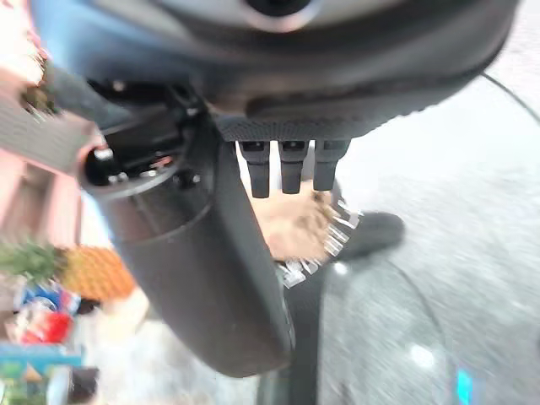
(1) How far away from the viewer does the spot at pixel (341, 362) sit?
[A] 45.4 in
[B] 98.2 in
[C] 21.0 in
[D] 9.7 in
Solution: C
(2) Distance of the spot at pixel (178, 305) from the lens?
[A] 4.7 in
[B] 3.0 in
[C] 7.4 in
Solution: B
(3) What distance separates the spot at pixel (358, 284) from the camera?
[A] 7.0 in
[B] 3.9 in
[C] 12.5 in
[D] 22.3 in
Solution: D
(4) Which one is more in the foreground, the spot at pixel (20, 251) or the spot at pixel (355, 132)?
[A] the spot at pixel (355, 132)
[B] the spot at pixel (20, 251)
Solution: A
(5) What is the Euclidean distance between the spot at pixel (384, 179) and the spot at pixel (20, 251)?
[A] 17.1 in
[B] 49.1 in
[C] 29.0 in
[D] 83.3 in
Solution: C
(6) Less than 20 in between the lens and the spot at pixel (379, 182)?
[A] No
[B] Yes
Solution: A
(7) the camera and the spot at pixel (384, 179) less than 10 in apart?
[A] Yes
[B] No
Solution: B
